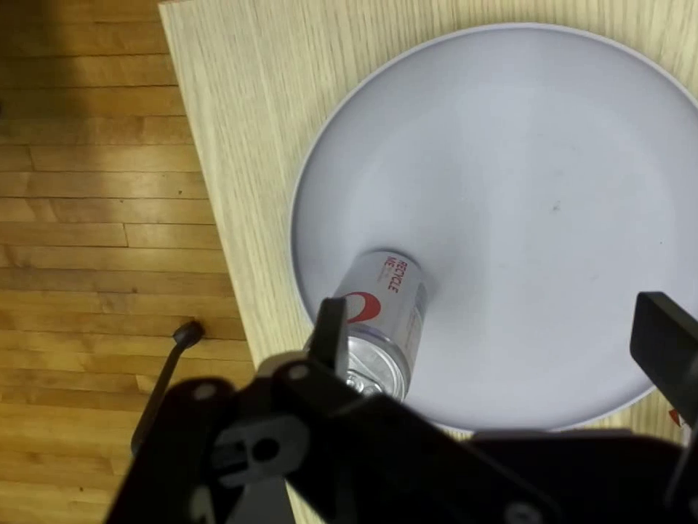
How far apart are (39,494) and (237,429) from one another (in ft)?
6.13

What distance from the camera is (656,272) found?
1.020 ft

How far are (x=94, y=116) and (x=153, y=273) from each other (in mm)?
350

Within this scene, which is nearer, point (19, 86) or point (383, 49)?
point (383, 49)

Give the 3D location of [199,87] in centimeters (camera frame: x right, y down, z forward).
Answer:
(-8.9, -10.5, 33.0)

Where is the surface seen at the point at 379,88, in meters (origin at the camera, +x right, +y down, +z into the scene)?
(0.018, -0.098, 0.301)

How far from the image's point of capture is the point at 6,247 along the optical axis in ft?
4.28

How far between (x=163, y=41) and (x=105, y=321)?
0.67m

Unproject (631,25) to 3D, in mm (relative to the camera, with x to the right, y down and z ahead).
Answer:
(148, -124, 269)

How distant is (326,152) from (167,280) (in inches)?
39.75

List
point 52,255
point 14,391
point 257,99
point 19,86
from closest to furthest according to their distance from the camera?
point 257,99 < point 19,86 < point 52,255 < point 14,391

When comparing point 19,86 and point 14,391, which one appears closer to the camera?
point 19,86

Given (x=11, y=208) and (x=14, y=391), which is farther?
(x=14, y=391)

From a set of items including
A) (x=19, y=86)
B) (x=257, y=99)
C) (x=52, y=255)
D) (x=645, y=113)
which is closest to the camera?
(x=645, y=113)

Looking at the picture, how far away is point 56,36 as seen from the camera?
108.0 centimetres

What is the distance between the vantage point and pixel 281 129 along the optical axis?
32.9 cm

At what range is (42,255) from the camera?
129.1 centimetres

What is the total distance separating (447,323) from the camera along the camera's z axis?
0.35 metres

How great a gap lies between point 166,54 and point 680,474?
1135mm

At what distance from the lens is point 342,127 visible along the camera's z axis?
12.27 inches

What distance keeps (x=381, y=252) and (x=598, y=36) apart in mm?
172

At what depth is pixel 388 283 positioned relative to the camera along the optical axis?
0.31 m

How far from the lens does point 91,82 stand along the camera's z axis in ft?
3.61
